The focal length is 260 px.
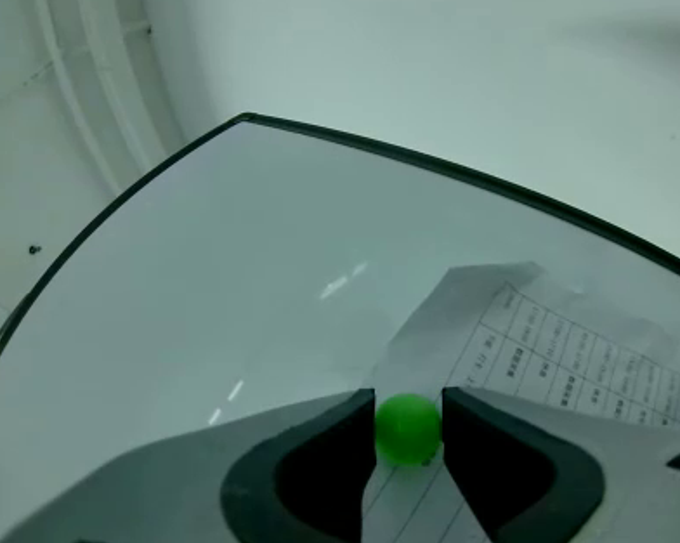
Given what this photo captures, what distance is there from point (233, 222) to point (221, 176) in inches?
3.32

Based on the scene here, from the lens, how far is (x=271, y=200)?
0.22 metres

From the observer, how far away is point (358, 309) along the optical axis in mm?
146

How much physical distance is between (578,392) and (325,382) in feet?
0.42

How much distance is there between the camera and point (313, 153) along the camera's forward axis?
25.7 cm

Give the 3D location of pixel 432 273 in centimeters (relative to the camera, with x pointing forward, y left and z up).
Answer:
(15.0, -5.5, -0.1)

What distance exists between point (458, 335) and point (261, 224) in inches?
6.36

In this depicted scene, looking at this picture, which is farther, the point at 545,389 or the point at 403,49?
the point at 403,49

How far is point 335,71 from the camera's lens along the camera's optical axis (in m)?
0.73

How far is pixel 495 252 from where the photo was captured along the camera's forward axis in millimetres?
149

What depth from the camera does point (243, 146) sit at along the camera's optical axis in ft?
0.96

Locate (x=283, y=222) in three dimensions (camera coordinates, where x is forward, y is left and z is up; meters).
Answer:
(0.200, 0.043, 0.036)

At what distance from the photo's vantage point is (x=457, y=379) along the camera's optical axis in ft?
0.36

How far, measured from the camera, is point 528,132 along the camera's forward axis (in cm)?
48.2

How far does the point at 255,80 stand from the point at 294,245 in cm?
115.7

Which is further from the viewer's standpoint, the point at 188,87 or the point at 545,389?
the point at 188,87

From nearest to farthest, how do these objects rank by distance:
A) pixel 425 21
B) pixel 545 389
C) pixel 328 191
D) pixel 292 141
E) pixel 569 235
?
pixel 545 389
pixel 569 235
pixel 328 191
pixel 292 141
pixel 425 21
